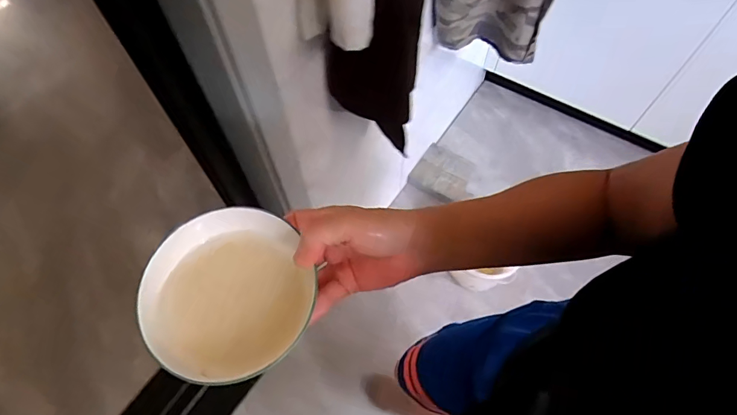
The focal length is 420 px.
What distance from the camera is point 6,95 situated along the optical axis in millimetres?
1932

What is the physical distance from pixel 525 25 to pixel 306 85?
2.024 feet

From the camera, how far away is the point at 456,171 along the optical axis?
154.3cm

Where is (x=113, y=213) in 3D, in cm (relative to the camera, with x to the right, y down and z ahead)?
(-90.8, 2.3, 150.2)

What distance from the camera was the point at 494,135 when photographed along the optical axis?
1.663 metres

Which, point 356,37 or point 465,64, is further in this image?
point 465,64

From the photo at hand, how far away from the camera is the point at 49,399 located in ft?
4.061

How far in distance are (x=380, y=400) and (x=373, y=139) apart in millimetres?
819

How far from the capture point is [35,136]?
5.522 feet

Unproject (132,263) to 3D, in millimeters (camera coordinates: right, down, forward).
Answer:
(-815, 193, 1459)

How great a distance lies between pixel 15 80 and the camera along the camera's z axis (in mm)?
1904

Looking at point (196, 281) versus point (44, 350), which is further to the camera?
point (44, 350)

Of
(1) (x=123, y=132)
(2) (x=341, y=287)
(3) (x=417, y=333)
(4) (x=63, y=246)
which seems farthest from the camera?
(1) (x=123, y=132)

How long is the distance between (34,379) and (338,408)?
2.986ft

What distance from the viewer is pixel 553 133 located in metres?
1.637

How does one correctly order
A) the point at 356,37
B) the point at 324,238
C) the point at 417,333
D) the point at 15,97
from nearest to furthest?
the point at 324,238 < the point at 356,37 < the point at 417,333 < the point at 15,97

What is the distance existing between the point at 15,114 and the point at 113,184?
735mm

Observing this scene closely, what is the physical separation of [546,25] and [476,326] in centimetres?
116.9

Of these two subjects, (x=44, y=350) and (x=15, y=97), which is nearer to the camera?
(x=44, y=350)

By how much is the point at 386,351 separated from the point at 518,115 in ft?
3.515

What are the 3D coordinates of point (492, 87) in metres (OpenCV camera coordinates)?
(0.520, -0.502, 1.771)

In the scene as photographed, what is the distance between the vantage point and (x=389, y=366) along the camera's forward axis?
1273 mm

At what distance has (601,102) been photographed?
1.759 meters
